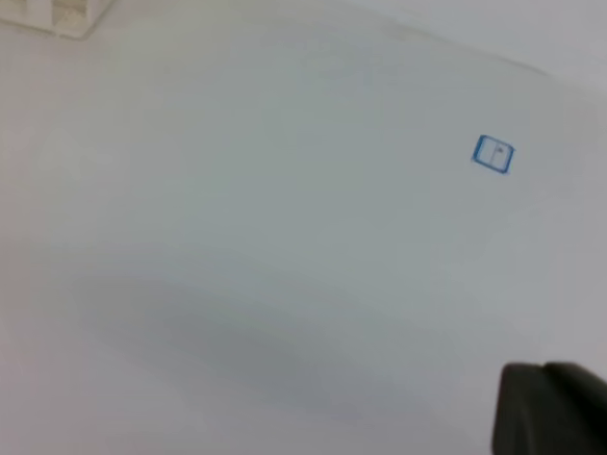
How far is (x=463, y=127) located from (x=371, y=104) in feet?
0.231

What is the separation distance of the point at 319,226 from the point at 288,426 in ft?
0.396

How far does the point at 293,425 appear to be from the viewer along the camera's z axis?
0.258m

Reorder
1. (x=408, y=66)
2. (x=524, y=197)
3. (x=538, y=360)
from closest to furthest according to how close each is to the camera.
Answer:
(x=538, y=360)
(x=524, y=197)
(x=408, y=66)

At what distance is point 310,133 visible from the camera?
0.402m

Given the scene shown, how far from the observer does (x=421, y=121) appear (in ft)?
1.479

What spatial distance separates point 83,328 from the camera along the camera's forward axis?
0.852 ft

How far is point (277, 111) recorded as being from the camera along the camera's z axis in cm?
40.8

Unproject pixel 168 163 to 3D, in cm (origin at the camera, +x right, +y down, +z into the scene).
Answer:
(-7.4, -3.5, 34.5)

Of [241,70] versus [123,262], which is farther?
[241,70]

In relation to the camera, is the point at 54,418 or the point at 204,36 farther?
the point at 204,36

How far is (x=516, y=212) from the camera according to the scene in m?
0.407

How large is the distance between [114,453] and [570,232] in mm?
309

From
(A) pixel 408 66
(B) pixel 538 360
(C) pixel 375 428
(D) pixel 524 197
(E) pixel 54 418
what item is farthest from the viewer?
(A) pixel 408 66

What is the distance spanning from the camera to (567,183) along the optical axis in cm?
44.9

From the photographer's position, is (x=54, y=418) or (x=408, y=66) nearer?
(x=54, y=418)

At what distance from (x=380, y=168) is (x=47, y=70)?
207 mm

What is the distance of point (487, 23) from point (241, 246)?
34.9cm

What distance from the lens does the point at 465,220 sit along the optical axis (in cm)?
38.7

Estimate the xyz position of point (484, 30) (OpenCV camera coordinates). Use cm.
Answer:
(15.4, -16.7, 55.3)

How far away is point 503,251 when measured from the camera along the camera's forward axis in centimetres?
37.7

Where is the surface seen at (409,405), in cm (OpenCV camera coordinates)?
(4.7, 7.9, 28.2)

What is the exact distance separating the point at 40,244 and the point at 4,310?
0.127ft
